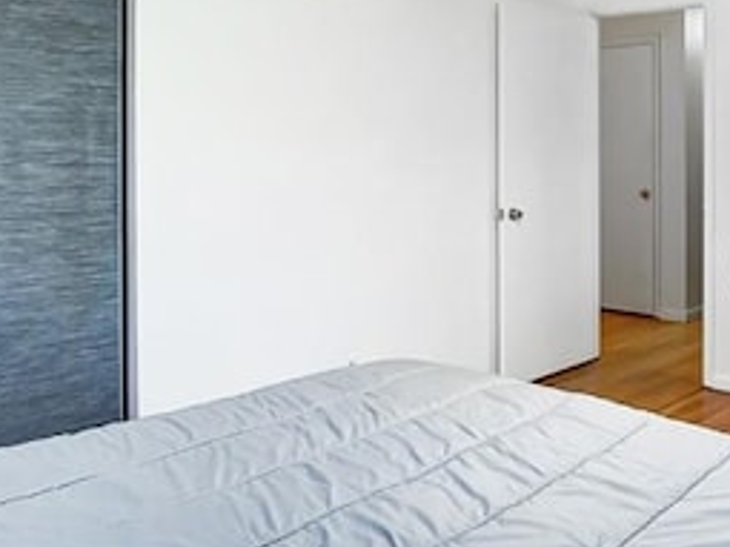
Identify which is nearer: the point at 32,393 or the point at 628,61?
the point at 32,393

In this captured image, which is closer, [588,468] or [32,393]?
[588,468]

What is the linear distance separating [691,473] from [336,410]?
33.4 inches

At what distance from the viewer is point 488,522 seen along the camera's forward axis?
1521mm

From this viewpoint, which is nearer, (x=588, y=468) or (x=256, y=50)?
(x=588, y=468)

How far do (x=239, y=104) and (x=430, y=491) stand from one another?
83.0 inches

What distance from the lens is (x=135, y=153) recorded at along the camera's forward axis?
320cm

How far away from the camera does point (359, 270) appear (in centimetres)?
384

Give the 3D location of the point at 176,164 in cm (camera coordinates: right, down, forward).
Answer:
(-64, -40, 329)

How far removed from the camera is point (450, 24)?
4.01m

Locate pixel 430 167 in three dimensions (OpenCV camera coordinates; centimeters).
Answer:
(31, -49, 403)

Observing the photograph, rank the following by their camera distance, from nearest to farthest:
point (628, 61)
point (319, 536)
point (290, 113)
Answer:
1. point (319, 536)
2. point (290, 113)
3. point (628, 61)

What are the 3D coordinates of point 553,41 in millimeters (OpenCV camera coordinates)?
(987, -1225, 4411)

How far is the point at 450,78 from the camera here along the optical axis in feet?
13.3

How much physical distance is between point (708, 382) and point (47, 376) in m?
2.93

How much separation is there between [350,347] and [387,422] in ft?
5.97

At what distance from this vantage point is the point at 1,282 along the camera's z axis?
3010mm

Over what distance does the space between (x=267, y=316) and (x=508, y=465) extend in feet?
6.47

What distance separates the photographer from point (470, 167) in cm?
419

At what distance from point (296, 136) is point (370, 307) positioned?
83cm

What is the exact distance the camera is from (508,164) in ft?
14.1

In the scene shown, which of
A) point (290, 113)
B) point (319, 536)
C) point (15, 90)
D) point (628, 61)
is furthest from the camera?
point (628, 61)

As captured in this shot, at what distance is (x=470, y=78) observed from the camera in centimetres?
413
